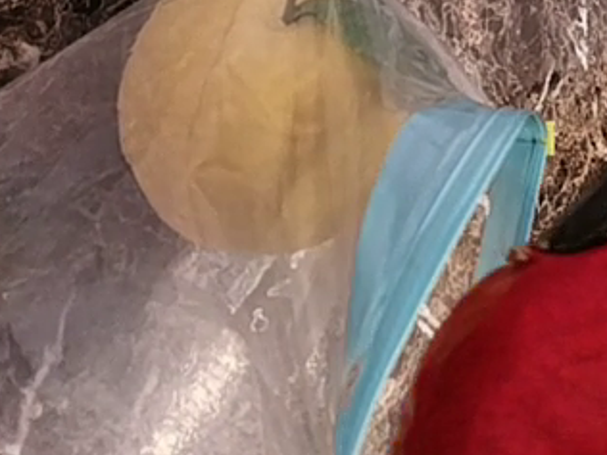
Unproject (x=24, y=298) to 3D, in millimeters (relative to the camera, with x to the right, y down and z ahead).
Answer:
(-78, 21, 173)

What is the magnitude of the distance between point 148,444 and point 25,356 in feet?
0.16

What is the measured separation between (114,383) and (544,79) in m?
0.27

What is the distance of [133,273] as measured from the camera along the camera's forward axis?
0.607 feet

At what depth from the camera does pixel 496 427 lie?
0.250ft

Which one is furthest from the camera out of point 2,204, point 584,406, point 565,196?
point 565,196

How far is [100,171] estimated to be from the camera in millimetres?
182

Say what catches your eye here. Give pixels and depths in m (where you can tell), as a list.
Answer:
- yellow fruit (241, 106): 0.148 m
- clear zip-top bag (52, 288)

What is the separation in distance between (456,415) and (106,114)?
0.14 metres

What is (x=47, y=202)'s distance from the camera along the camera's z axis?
0.18 meters

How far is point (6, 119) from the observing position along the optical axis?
0.18 meters

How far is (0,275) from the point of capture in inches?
6.71

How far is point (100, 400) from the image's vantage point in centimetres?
18.4

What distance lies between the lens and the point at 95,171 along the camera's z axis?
0.595 ft

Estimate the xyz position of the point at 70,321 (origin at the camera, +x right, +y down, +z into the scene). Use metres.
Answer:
(-0.066, 0.028, 0.178)

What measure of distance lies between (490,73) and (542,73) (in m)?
0.05

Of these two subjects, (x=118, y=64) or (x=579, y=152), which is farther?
(x=579, y=152)

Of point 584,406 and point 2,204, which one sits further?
point 2,204
